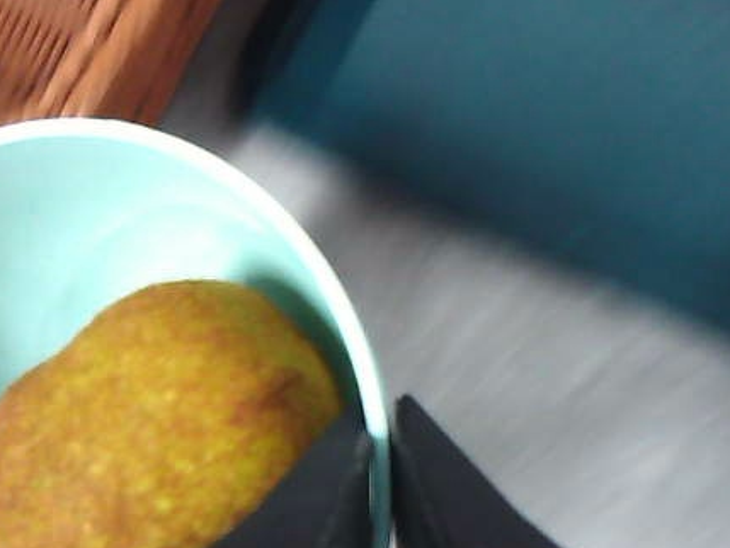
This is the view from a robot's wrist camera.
Query: So how far away from us is the point at <182, 344> in this picture? Round it. Use a full sentence.
Result: Measured from the camera, the point at <182, 344> is 13 centimeters away.
Query: The orange-brown fruit at <153, 448> — depth? Round it. Use a full sentence.
Result: Measured from the camera, the orange-brown fruit at <153, 448> is 12 centimeters away.
Query: How far back is the point at <351, 215> relative to the point at <172, 334>, as seen by the camera? Round it. Use a full sentence.
Result: The point at <351, 215> sits deeper in the scene than the point at <172, 334>, by 11 centimeters.
Query: How far back from the lens is the point at <535, 11>? Round it. Use a full sentence.
Result: Measured from the camera, the point at <535, 11> is 24 centimeters away.
Query: How far from the camera would you say the point at <21, 4> is? Round it. Use a full sentence.
Result: Relative to the camera, the point at <21, 4> sits at a depth of 29 centimeters.
Query: Taking 5 centimeters as the threshold, is the point at <347, 453> beyond it from the camera? Return a boolean.
Result: true
Query: How much distance lies between the orange-brown fruit at <153, 448> and the point at <347, 453>, point to point? Round it. Use a full sentence.
Result: The actual distance between the orange-brown fruit at <153, 448> and the point at <347, 453> is close to 4 centimeters.
Query: Tell me how far into the scene the point at <254, 118> sits, measured from the camera. Round it. Use a full sentence.
Result: The camera sees the point at <254, 118> at a depth of 26 centimeters.
